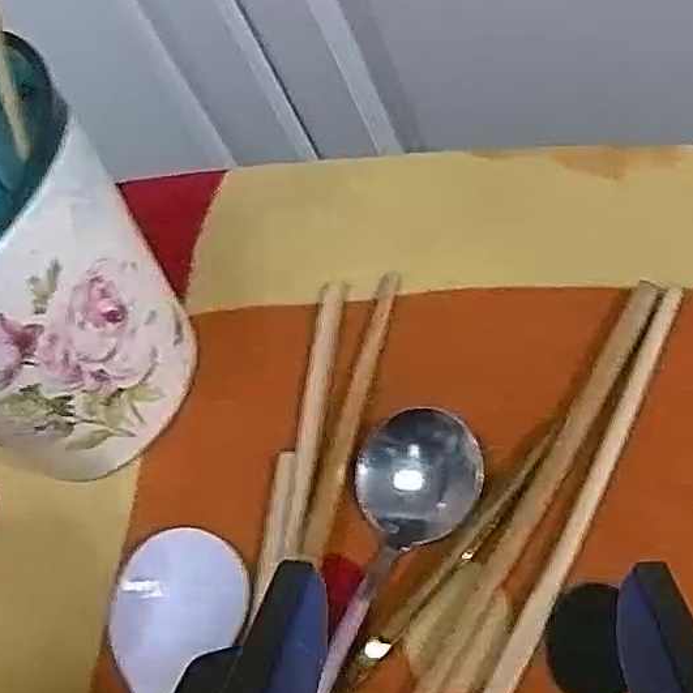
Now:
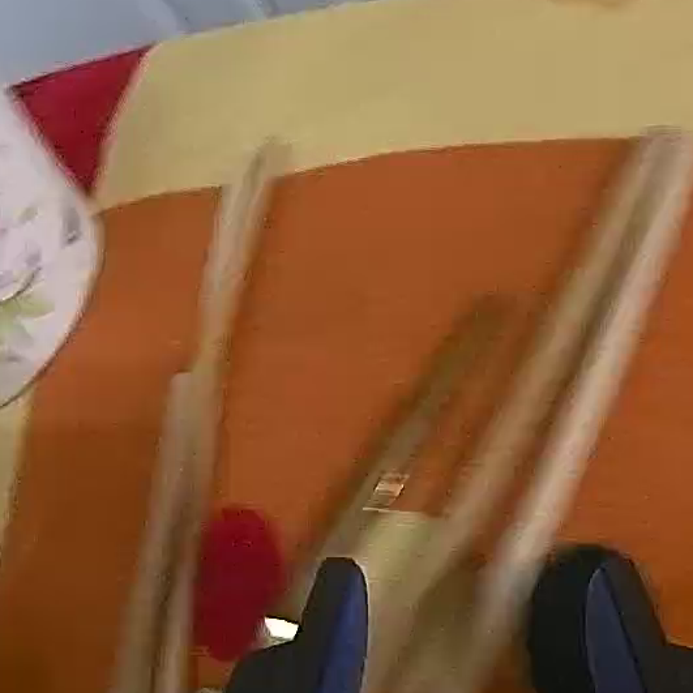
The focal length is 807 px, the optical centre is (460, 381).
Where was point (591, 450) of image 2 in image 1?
[596, 518]
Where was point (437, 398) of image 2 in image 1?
[484, 480]
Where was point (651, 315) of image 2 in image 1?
[640, 422]
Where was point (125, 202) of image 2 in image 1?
[215, 311]
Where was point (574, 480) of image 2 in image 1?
[584, 539]
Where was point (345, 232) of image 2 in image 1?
[408, 351]
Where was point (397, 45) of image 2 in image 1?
[445, 197]
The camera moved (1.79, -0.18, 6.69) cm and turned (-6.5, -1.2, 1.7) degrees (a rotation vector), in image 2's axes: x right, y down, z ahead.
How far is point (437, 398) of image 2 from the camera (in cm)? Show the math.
In image 1: (484, 480)
Lens distortion: small
Without the rotation = (484, 480) rotated by (6.5, 1.2, -1.7) degrees = (502, 387)
Disparity in x = 502 - 437 = 65 px
Pixels from centre = 502 - 460 = 42 px
Depth = (focal length * move right - pixels from centre * move ahead) / disparity = (807 * 1.79 - 42 * 6.69) / 65 = (1444.53 - 280.98) / 65 = 1163.55 / 65 = 17.9 cm
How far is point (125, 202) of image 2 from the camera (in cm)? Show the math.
In image 1: (215, 311)
Lens distortion: too large to triangulate
Estimated depth ≈ 25.2 cm
